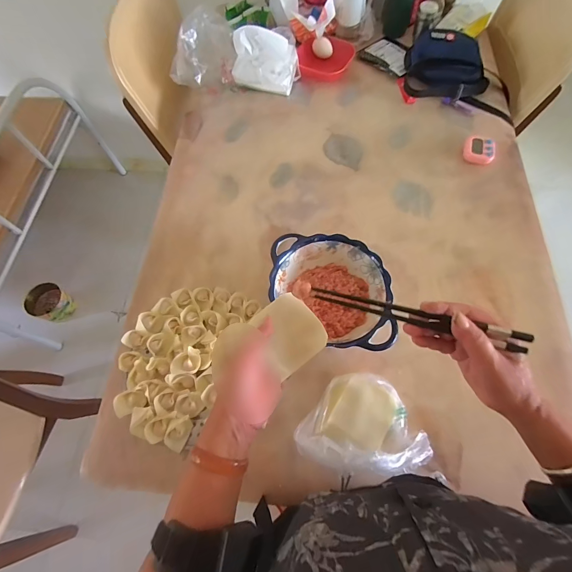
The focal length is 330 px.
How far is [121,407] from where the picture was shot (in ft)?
1.727

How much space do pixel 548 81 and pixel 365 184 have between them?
494 millimetres

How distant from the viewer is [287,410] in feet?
1.757

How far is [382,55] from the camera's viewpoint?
870 millimetres

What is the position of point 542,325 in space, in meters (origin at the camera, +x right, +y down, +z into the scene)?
(0.456, 0.070, 0.587)

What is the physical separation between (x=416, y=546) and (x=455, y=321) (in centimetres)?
18.7

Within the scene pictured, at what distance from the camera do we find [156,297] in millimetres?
625

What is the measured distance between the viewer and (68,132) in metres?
1.472

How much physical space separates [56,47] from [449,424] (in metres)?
1.882

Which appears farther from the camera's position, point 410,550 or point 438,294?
point 438,294

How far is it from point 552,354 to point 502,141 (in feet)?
1.614

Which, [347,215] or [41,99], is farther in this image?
[41,99]

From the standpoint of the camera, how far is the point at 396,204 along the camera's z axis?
0.699 meters

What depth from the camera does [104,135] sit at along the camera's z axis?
1605 mm

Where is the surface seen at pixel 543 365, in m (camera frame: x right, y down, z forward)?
(0.436, 0.134, 0.559)

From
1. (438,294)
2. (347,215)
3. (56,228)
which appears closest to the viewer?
(438,294)

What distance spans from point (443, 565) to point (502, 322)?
49.9 cm

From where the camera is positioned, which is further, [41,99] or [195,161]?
[41,99]

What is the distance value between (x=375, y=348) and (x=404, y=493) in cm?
22.2

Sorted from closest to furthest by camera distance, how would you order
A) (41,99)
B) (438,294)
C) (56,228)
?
(438,294) < (41,99) < (56,228)

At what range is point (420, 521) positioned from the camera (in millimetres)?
253

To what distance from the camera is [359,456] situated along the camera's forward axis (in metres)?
0.441

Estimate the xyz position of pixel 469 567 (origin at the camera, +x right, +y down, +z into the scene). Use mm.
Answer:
(113, 172, 203)
